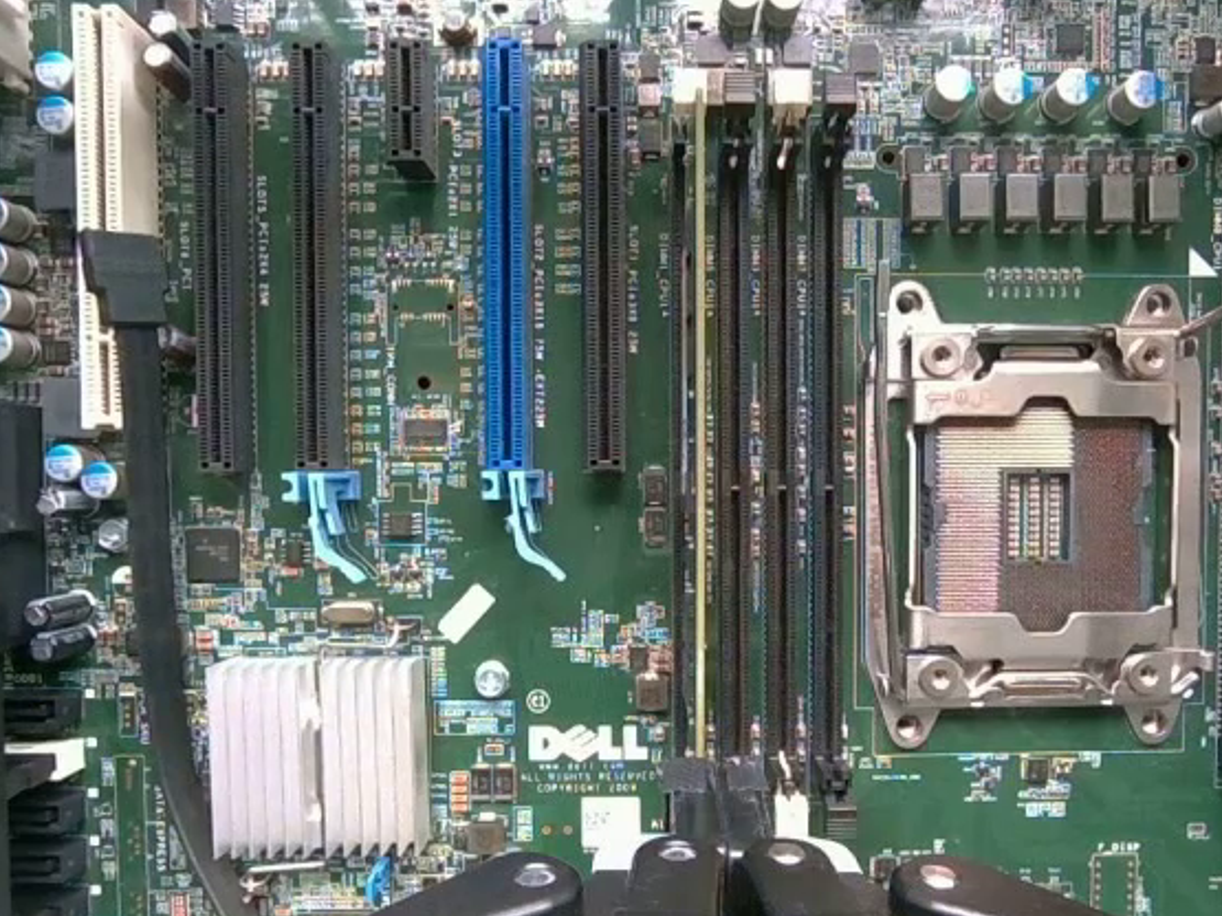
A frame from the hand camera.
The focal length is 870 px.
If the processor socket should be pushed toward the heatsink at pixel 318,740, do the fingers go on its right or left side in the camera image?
right
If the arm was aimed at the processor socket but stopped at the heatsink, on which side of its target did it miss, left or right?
left
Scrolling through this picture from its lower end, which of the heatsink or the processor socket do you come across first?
the heatsink
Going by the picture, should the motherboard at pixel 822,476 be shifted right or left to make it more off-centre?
right
